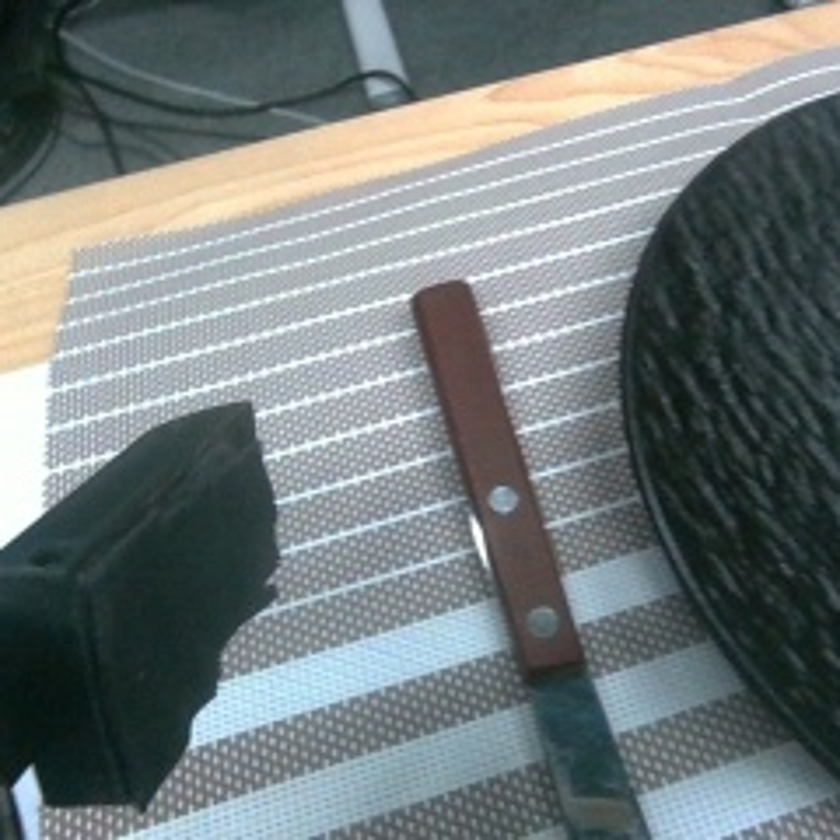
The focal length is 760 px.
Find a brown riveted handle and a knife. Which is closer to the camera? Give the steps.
Brown riveted handle: at (453, 334), depth ≈ 18.4 cm
Knife: at (596, 799), depth ≈ 13.9 cm
Depths: 13.9 < 18.4
Answer: knife
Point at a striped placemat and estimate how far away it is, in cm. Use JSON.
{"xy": [365, 740], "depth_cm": 14.9}
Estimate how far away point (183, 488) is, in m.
0.078
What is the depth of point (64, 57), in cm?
139.9
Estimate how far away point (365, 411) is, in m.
0.189
